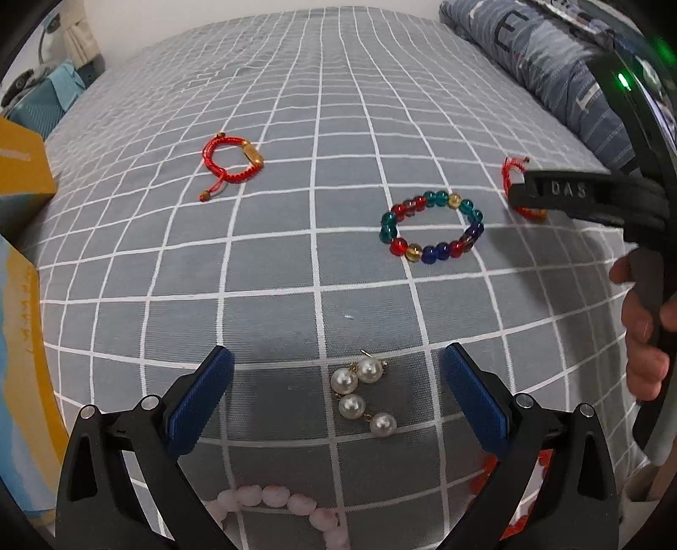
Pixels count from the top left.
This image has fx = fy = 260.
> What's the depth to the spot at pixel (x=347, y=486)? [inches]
3.5
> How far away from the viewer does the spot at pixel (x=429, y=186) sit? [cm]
17.3
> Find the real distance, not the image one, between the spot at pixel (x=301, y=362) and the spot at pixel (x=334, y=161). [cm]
14.5
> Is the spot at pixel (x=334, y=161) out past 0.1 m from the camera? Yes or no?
Yes.
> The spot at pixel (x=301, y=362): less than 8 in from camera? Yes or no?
Yes.
